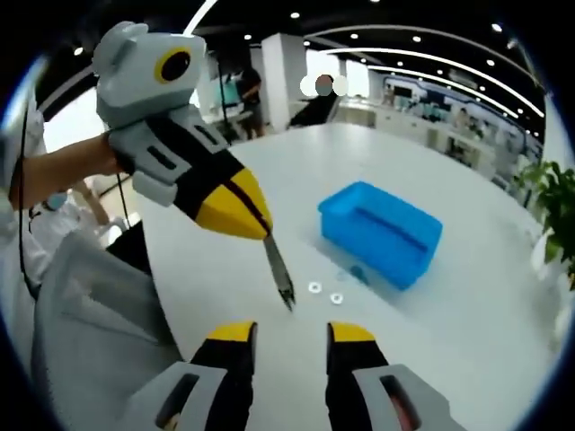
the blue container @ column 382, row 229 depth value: 30 centimetres.
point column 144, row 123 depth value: 9 centimetres.
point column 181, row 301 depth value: 21 centimetres.
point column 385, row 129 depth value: 209 centimetres.
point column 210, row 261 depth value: 27 centimetres.
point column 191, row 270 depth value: 25 centimetres.
